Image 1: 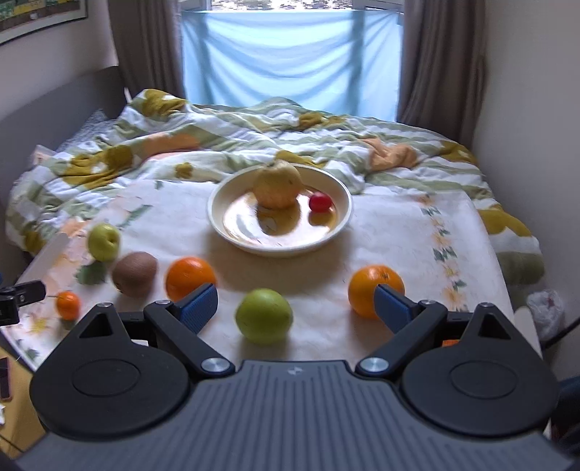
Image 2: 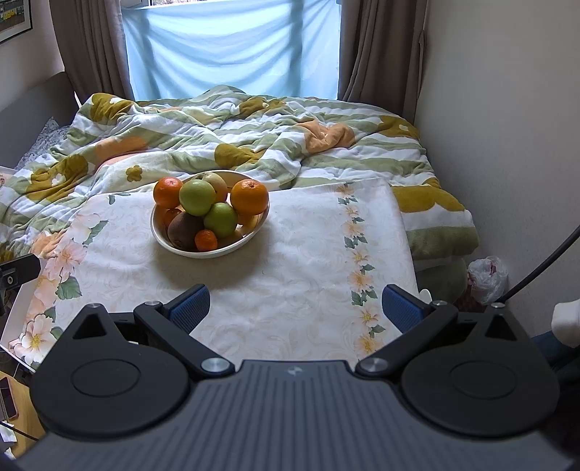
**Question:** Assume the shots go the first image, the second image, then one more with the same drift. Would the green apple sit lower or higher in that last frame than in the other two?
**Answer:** Higher

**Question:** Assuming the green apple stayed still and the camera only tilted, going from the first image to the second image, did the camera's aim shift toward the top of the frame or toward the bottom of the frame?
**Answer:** Toward the bottom of the frame

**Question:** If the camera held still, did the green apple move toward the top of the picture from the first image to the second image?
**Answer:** Yes

